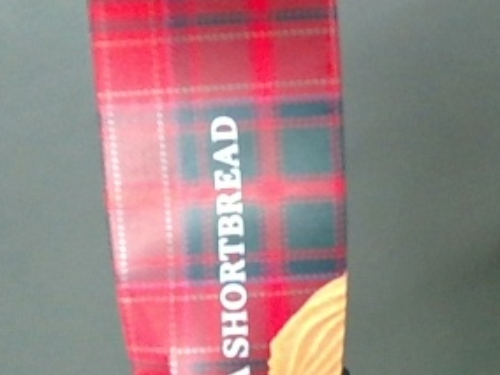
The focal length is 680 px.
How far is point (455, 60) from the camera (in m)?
0.550
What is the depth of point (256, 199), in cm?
11.7
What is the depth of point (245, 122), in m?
0.114
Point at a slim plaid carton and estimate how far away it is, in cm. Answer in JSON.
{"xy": [217, 69], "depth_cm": 11.3}
